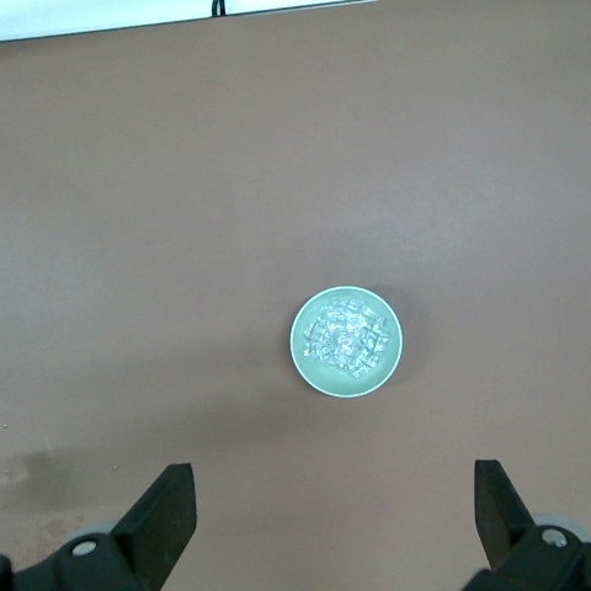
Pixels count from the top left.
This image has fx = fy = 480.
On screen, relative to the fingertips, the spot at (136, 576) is lower.
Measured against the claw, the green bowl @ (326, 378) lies left.
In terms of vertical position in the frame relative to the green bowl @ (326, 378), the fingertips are further down.
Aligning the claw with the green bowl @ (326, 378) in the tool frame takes 3.4 cm left and 9.2 cm down.
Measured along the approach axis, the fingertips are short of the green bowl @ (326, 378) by 42.6 cm.
